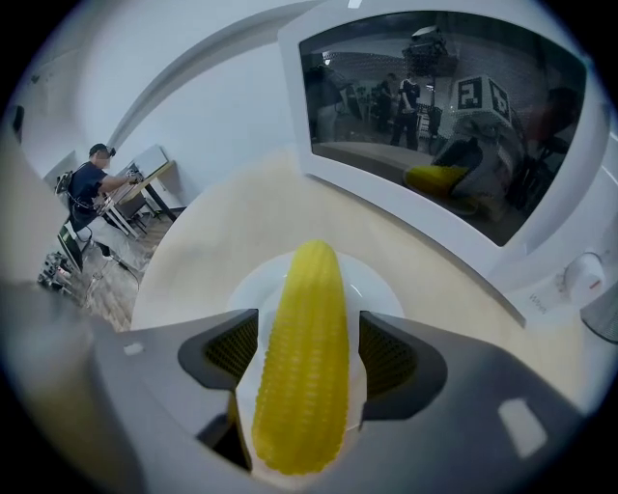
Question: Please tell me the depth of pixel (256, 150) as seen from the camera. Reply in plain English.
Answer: I'd say 1.036 m.

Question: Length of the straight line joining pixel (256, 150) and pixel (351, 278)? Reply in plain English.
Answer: approx 1.284 m

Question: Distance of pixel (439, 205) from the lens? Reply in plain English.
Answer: I'd estimate 0.111 m.

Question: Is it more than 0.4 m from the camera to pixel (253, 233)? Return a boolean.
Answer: False

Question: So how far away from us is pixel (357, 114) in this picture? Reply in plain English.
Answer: 0.125 m.

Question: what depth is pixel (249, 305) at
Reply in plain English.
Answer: Approximately 0.124 m.

